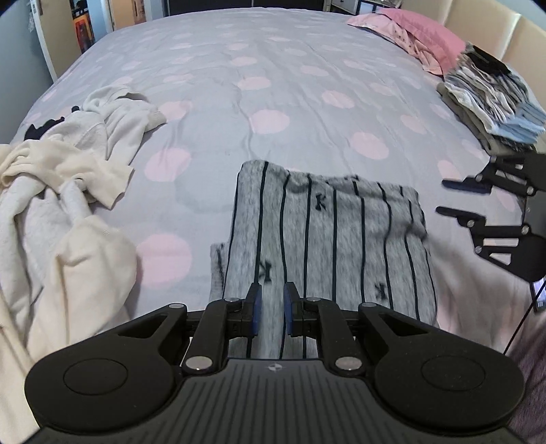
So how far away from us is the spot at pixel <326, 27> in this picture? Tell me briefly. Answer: The depth of the spot at pixel <326, 27> is 85.6cm.
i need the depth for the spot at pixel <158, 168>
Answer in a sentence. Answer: In camera coordinates, the spot at pixel <158, 168> has a depth of 33.8cm.
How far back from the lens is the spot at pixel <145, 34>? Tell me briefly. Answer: The depth of the spot at pixel <145, 34> is 75.4cm.
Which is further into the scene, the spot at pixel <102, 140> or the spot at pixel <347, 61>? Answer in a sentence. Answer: Of the pair the spot at pixel <102, 140> and the spot at pixel <347, 61>, the one farther out is the spot at pixel <347, 61>.
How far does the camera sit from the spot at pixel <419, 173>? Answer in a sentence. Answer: Seen from the camera, the spot at pixel <419, 173> lies at a depth of 38.0cm.
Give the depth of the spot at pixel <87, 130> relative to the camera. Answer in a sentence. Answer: The range from the camera to the spot at pixel <87, 130> is 30.6cm.
